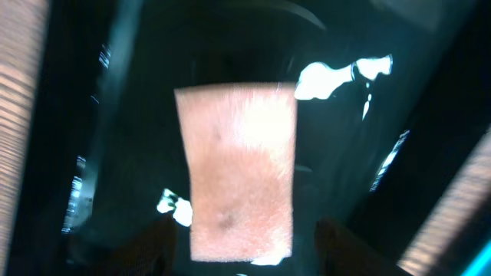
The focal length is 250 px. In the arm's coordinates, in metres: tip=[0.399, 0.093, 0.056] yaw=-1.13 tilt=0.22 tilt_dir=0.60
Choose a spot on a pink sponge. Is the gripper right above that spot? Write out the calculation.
Pink sponge: pixel (238, 169)
Going straight down, the gripper lands at: (246, 190)
Offset right in the image: about -0.004 m
Offset up in the image: about 0.012 m
Image right, in the arm's axes = (cos(yaw), sin(yaw)) = (cos(-1.13), sin(-1.13)) = (0.427, -0.904)
Image up, in the arm's axes = (-sin(yaw), cos(yaw)) = (0.904, 0.427)
Move = offset right * image right + offset up * image up = -0.004 * (0.427, -0.904) + 0.012 * (0.904, 0.427) = (0.009, 0.009) m
Goal = tip + move = (0.399, 0.093) + (0.009, 0.009) = (0.408, 0.102) m
Distance to move = sqrt(0.009^2 + 0.009^2) = 0.013 m
Lined up (within 0.02 m)? 0.013 < 0.02, so yes
